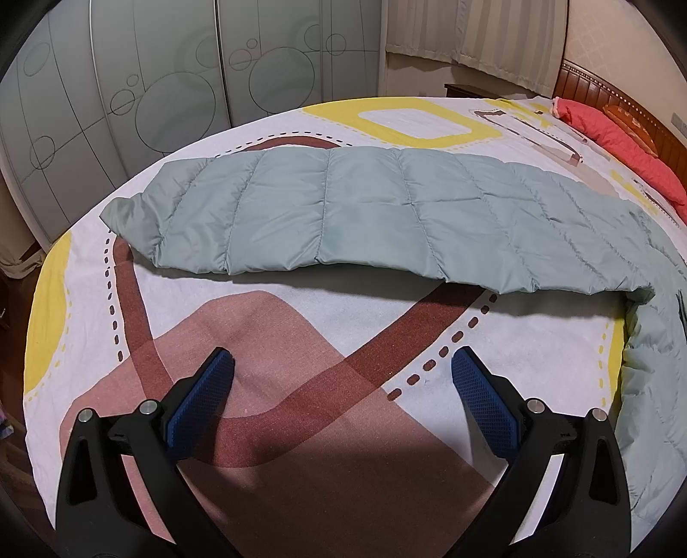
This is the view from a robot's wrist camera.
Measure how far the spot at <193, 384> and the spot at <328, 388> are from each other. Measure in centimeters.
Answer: 5.0 centimetres.
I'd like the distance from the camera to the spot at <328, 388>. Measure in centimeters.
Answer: 9.5 centimetres.
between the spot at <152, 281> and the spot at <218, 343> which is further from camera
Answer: The spot at <152, 281>.
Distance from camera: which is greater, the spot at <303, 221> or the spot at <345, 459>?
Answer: The spot at <303, 221>.
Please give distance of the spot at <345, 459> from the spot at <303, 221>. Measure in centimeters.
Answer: 11.2 centimetres.
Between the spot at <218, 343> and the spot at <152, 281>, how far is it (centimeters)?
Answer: 6.7 centimetres.
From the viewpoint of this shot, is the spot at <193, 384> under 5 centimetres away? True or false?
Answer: False.
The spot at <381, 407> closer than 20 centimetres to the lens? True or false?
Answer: True.
